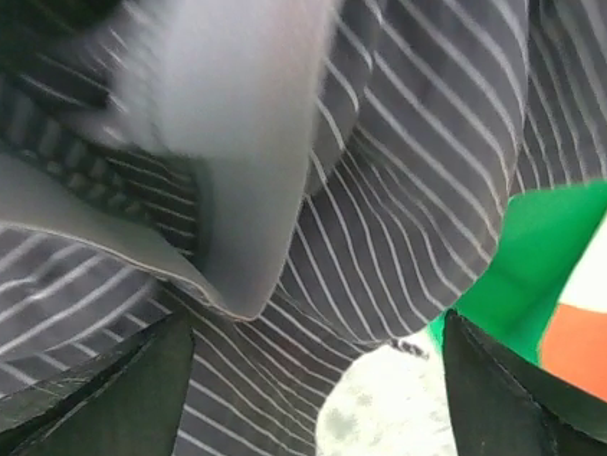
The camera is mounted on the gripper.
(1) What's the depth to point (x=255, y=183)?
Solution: About 11.9 centimeters.
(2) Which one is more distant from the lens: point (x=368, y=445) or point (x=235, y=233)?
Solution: Point (x=368, y=445).
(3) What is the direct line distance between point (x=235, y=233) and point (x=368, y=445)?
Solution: About 32.9 centimeters.
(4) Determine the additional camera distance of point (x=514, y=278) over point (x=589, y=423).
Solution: About 26.3 centimeters.
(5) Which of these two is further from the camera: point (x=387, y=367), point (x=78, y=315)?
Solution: Point (x=387, y=367).
